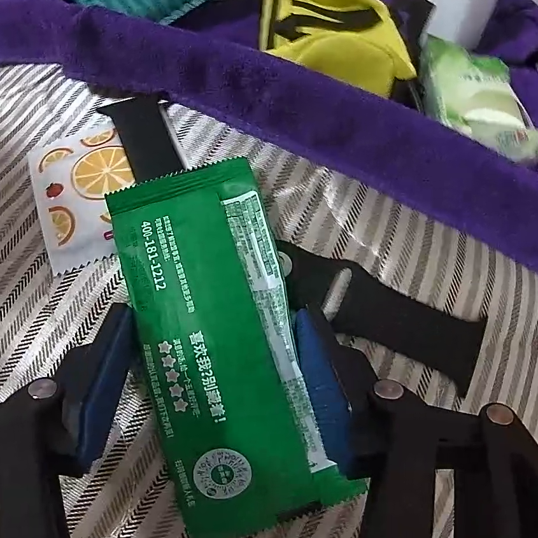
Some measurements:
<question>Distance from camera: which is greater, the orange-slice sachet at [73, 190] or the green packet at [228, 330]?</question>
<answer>That would be the orange-slice sachet.</answer>
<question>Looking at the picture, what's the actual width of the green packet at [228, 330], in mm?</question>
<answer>About 47 millimeters, judging by the image.</answer>
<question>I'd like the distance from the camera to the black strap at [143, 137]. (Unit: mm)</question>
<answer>Around 162 millimeters.</answer>
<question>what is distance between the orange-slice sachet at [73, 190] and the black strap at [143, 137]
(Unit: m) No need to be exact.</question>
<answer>Close to 0.04 meters.</answer>
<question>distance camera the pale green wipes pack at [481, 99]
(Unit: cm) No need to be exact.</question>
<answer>Depth: 14 centimeters.</answer>
